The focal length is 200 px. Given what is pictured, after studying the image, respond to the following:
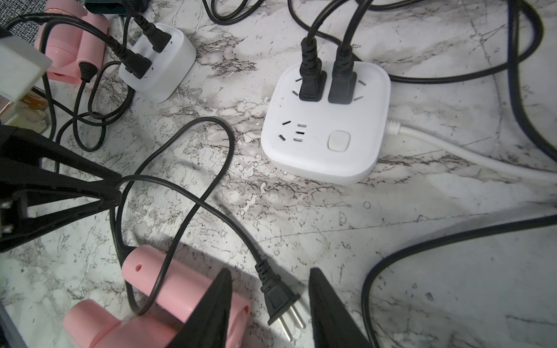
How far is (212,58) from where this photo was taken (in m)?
0.275

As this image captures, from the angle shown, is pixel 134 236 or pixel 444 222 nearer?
pixel 444 222

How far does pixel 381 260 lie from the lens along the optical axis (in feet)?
0.514

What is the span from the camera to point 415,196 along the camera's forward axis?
16.1 centimetres

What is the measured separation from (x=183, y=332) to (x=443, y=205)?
178mm

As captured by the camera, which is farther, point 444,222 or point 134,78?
point 134,78

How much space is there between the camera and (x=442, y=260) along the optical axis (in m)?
0.146

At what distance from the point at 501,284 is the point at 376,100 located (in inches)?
5.39

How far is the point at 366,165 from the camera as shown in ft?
0.487

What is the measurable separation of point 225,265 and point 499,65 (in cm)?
27.9

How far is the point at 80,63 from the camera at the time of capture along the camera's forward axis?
13.14 inches

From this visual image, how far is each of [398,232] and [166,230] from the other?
0.739 feet

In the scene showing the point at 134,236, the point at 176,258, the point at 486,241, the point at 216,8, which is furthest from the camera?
the point at 216,8

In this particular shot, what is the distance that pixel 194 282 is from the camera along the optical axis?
16.7 cm

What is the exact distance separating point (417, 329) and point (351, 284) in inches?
1.76

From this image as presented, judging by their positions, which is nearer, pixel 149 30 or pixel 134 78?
pixel 149 30

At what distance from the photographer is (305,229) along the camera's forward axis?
17.8cm

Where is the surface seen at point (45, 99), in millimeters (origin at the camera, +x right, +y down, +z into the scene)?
(-472, -140, 383)

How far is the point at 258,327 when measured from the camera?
6.64 inches

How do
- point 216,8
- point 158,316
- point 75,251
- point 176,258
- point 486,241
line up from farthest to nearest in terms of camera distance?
point 216,8
point 75,251
point 176,258
point 158,316
point 486,241

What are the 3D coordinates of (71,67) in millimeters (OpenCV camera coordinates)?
(-375, -179, 343)

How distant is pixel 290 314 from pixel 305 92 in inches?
6.67

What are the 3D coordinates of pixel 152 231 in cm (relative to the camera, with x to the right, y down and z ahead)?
(-14.4, 6.1, 22.6)
